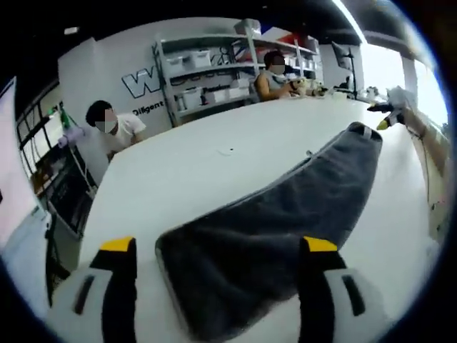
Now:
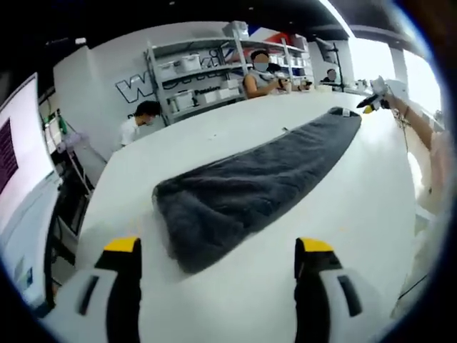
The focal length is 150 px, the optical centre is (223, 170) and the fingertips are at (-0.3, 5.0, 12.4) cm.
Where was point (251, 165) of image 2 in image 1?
[276, 212]
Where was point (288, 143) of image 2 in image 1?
[315, 177]
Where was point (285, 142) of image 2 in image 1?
[313, 175]
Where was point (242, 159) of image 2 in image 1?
[265, 201]
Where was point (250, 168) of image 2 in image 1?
[276, 218]
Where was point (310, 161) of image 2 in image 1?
[342, 206]
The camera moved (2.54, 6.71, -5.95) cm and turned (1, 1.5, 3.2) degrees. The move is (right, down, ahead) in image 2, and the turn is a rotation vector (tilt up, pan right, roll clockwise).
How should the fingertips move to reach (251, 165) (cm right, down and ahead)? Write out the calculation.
Match in image 1: (276, 212)
Lens distortion: small
With the camera's turn undone = (276, 212) rotated by (-1, -1.5, -3.2) degrees = (274, 212)
Disparity in y = 212 − 165 = 47 px
Pixels from centre = 212 − 170 = 42 px
Depth = (focal length × move down − pixels from centre × move ahead) ÷ disparity = (150 × 6.71 − 42 × (-5.95)) ÷ 47 = (1006.5 − (-249.9)) ÷ 47 = 1256.4 ÷ 47 = 26.7 cm
Right of the camera = (x − centre x) × depth ÷ focal length = (251 − 223) × 26.7 ÷ 150 = 5.0 cm
Down from the camera = (y − centre y) × depth ÷ focal length = (165 − 170) × 26.7 ÷ 150 = -0.9 cm
Offset = (right, down, depth) − fingertips = (5.0, -0.9, 26.7) − (-0.3, 5.0, 12.4) = (5.3, -5.9, 14.3) cm
If I closed now, would that point be between the fingertips? no
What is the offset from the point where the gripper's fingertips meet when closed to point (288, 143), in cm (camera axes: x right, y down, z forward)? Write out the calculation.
Match in image 1: (315, 177)
Lens distortion: too large to triangulate
Estimated depth ≈ 30.5 cm
Right of the camera ≈ 14.3 cm
Down from the camera ≈ -5.9 cm
Offset = (right, down, depth) − fingertips = (14.3, -5.9, 30.5) − (-0.3, 5.0, 12.4) = (14.6, -10.9, 18.1) cm
If I closed now, would that point be between the fingertips? no
